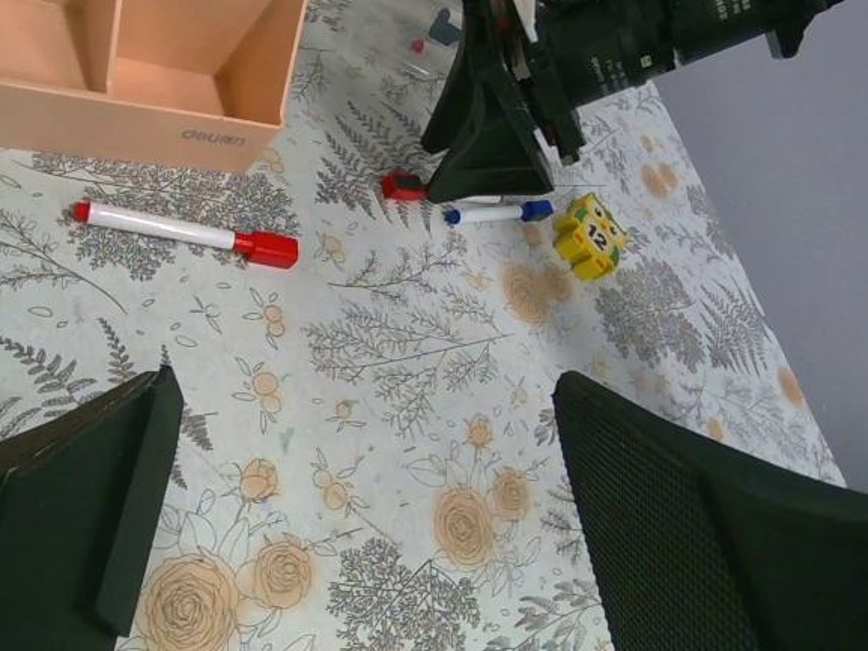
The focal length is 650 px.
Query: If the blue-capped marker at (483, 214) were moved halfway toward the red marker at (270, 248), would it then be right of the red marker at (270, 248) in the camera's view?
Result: yes
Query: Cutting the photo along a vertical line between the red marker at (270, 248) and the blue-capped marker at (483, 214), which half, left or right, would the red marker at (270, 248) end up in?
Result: left
